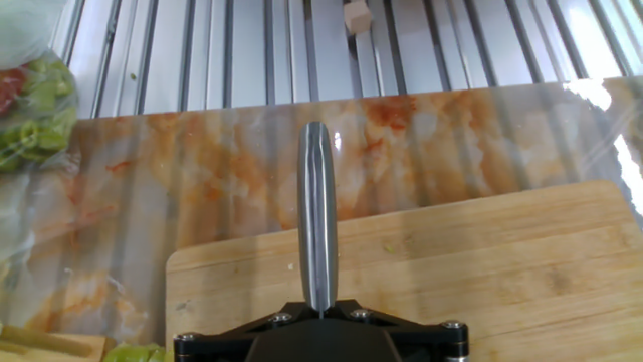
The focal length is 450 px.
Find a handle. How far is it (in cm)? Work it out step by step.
Location: (315, 179)
Endpoints: (298, 220), (335, 219)
Size in the image = √((335 - 298)² + (220 - 219)²) = 37 px
Actual size ≈ 1.3 cm
Depth = focal length · actual size / size in the image = 450 · 1.3 / 37 = 15.8 cm
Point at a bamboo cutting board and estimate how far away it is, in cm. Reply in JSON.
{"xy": [516, 262], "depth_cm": 32.0}
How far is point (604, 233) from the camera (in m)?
0.326
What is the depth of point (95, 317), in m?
0.334
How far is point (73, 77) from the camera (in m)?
0.440
